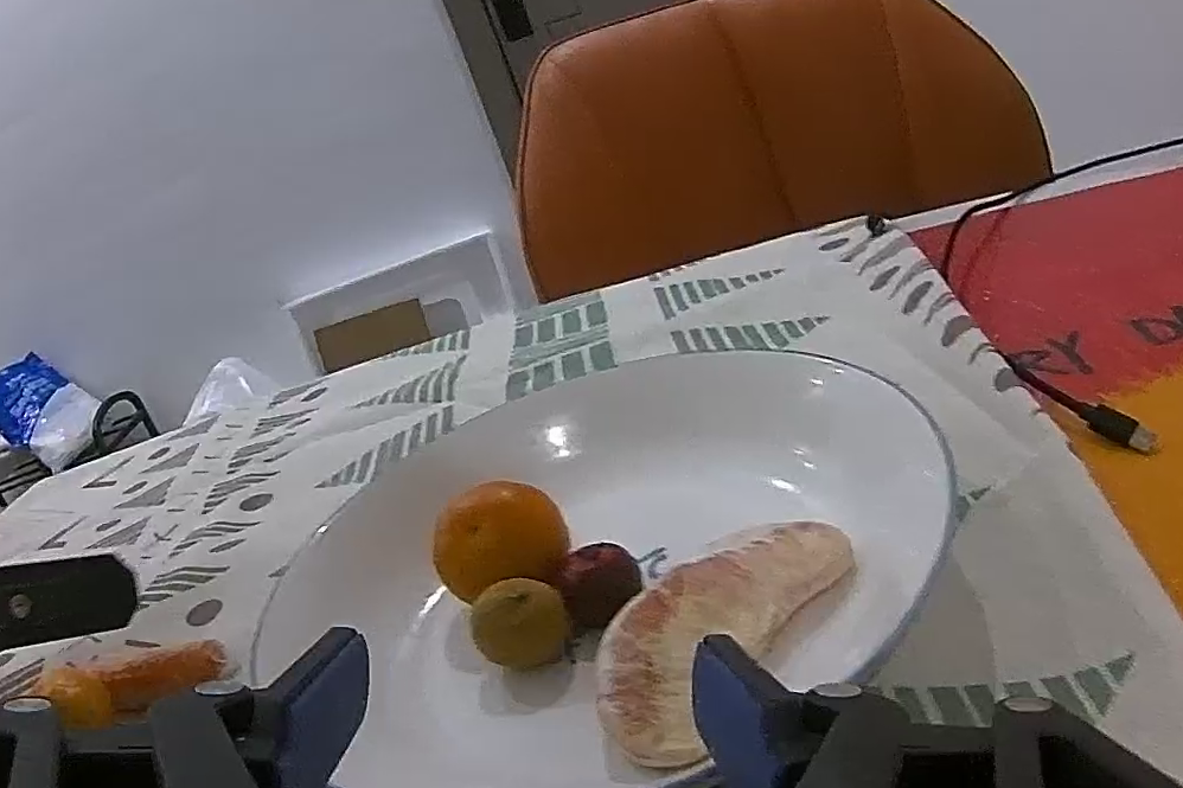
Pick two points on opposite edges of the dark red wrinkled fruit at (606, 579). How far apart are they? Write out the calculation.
Real size ~ 2.4 cm
Edges: (564, 599), (638, 565)
Apparent size = sqrt((638 - 564)**2 + (599 - 565)**2) = 81 px
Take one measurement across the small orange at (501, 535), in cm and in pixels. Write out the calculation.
Real size ~ 4.2 cm
Edges: (433, 553), (563, 520)
Apparent size = sqrt((563 - 433)**2 + (553 - 520)**2) = 134 px
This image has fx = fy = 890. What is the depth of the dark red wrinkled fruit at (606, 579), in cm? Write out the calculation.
Depth = focal length * real size / apparent size = 890 * 2.4 / 81 = 26.4 cm
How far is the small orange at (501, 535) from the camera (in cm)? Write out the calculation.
Depth = focal length * real size / apparent size = 890 * 4.2 / 134 = 27.9 cm
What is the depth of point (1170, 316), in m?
0.301
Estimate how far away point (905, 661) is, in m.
0.208
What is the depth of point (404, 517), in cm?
31.5
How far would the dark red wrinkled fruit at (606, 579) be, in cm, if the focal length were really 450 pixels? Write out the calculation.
Depth = focal length * real size / apparent size = 450 * 2.4 / 81 = 13.3 cm
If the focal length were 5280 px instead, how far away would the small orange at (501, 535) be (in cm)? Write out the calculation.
Depth = focal length * real size / apparent size = 5280 * 4.2 / 134 = 165.5 cm
